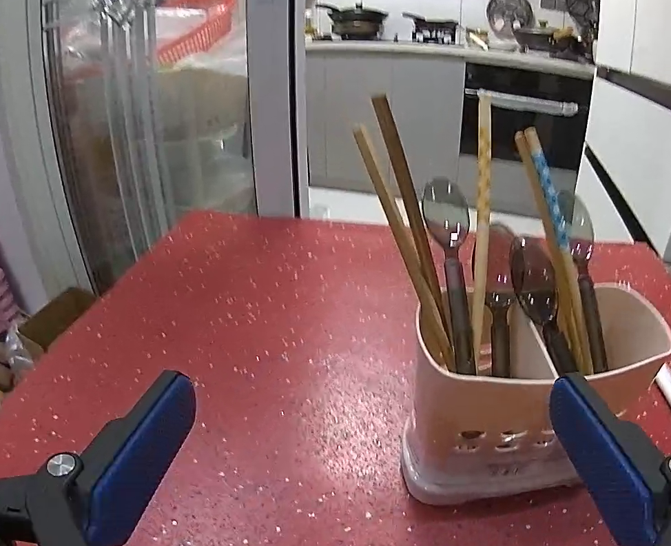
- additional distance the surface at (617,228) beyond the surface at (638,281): 340 mm
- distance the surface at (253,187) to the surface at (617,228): 781 mm
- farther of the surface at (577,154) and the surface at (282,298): the surface at (577,154)
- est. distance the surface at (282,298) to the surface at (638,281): 465 mm
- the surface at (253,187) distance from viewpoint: 676 mm
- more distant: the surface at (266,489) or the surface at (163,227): the surface at (163,227)
